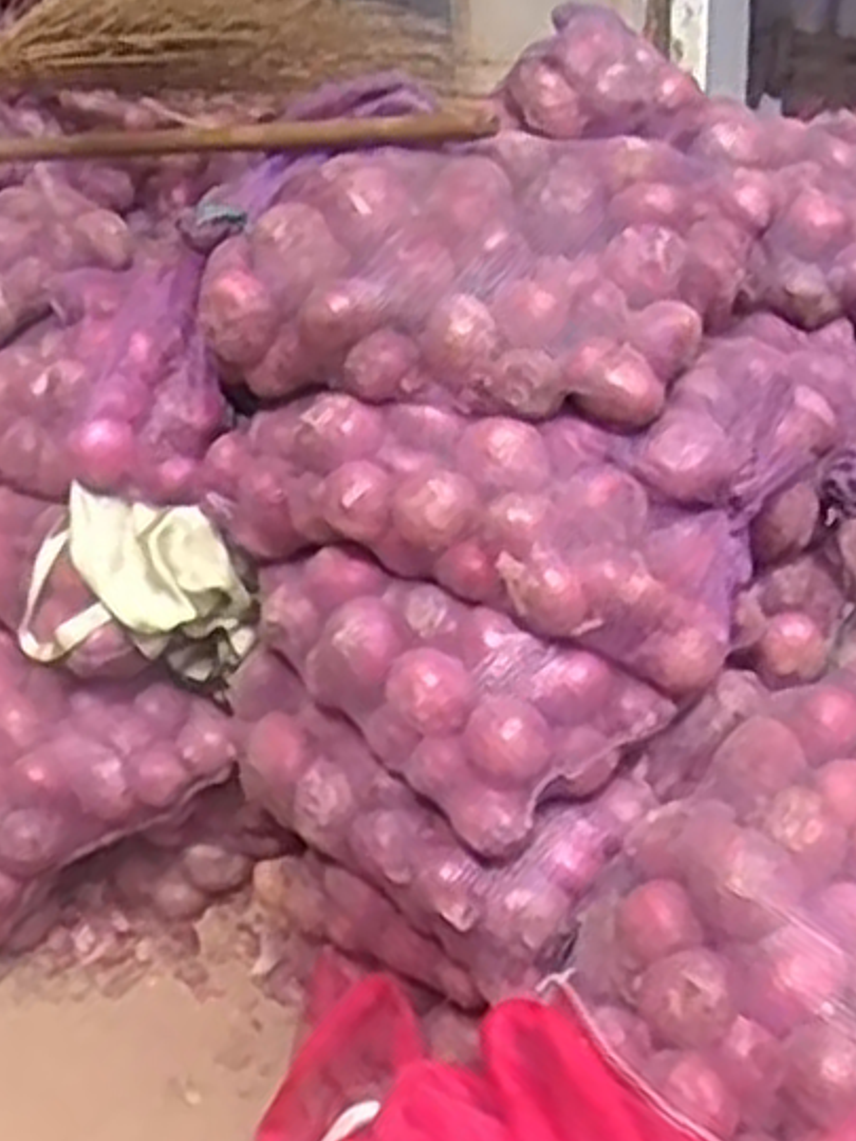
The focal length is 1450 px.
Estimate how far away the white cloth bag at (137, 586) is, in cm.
181.5
